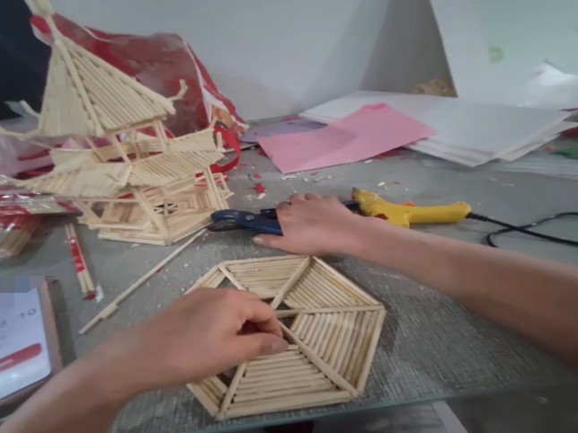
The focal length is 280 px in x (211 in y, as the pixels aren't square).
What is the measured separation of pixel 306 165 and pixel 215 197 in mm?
221

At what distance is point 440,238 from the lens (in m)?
0.221

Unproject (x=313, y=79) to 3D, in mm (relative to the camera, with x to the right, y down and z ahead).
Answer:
(67, -498, 884)

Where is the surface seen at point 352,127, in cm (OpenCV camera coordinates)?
(13.2, -24.1, 64.5)

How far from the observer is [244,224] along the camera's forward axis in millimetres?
343

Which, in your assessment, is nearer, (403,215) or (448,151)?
(403,215)

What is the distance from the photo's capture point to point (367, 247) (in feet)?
0.770

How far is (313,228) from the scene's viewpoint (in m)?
0.268

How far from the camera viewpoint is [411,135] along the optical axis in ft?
1.867

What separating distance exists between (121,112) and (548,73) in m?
0.890

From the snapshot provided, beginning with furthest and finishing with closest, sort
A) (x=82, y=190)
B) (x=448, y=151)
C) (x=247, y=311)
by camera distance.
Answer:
(x=448, y=151) > (x=82, y=190) > (x=247, y=311)

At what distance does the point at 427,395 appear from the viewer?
0.555 ft

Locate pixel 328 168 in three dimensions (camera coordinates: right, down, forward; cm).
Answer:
(6.9, -10.6, 51.9)

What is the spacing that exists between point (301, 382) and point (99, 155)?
0.399m

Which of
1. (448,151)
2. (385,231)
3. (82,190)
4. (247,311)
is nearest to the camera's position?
(247,311)

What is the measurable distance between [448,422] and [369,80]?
1.005 m

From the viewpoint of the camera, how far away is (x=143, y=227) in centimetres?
31.8

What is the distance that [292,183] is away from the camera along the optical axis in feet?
1.567

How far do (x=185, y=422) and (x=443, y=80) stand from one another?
1003 mm

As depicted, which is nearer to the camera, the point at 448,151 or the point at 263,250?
the point at 263,250

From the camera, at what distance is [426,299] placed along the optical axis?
0.243m

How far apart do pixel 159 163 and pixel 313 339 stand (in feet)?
0.916
